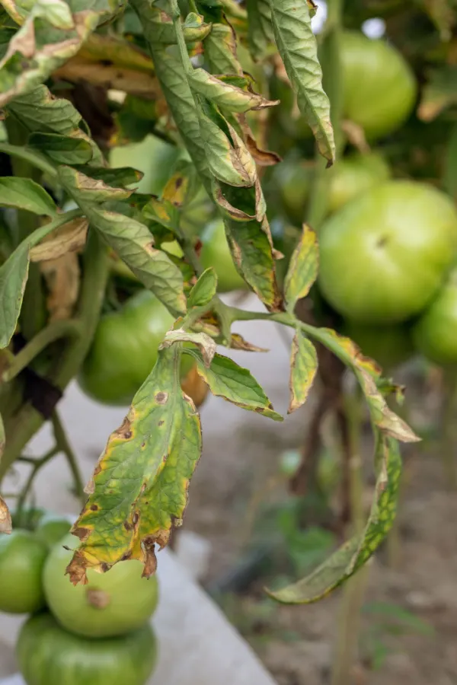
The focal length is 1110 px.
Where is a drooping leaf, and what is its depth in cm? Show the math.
Location: (140, 476)
Endpoints: (85, 581), (179, 355)
Size in the image = √((179 - 85)² + (581 - 355)²) = 245 px
Actual size ≈ 10.1 cm
Depth = focal length · actual size / size in the image = 1110 · 10.1 / 245 = 45.8 cm
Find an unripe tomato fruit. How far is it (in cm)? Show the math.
Location: (126, 349)
Endpoints: (97, 399), (156, 297)
Size in the image = √((156 - 97)² + (399 - 297)²) = 118 px
Actual size ≈ 7.0 cm
Depth = focal length · actual size / size in the image = 1110 · 7.0 / 118 = 65.8 cm
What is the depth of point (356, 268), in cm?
85.0
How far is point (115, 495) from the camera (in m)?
0.453
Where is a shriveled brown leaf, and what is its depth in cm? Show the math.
Location: (62, 285)
Endpoints: (59, 320), (63, 254)
Size in the image = √((63 - 59)² + (320 - 254)²) = 66 px
Actual size ≈ 3.7 cm
Depth = focal length · actual size / size in the image = 1110 · 3.7 / 66 = 62.2 cm
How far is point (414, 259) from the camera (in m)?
0.835
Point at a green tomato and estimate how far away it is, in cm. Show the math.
Location: (99, 595)
Endpoints: (43, 580), (154, 610)
Size in the image = √((154 - 43)² + (610 - 580)²) = 115 px
Actual size ≈ 6.8 cm
Depth = focal length · actual size / size in the image = 1110 · 6.8 / 115 = 65.6 cm
